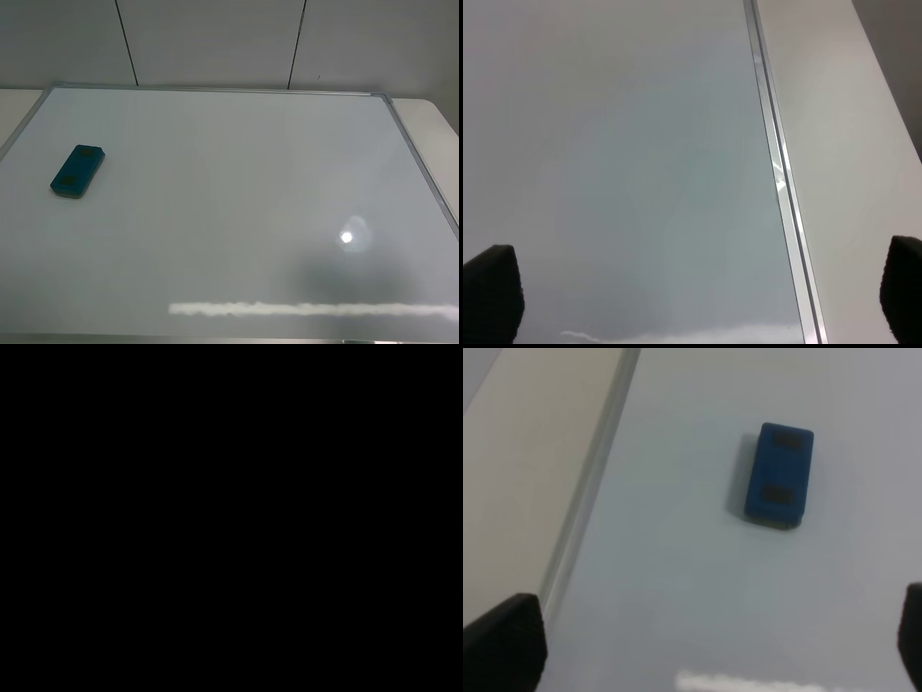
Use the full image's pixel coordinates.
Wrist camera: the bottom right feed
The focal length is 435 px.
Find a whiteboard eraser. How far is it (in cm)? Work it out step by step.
Pixel: (780, 475)
Edge pixels: (751, 471), (808, 482)
Size in the image = √((808 - 751)² + (482 - 471)²) = 58 px
Physical size ≈ 5.3 cm
Depth = focal length × physical size / size in the image = 435 × 5.3 / 58 = 39.8 cm
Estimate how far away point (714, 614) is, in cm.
35.7
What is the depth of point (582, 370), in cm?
51.2
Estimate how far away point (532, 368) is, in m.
0.52
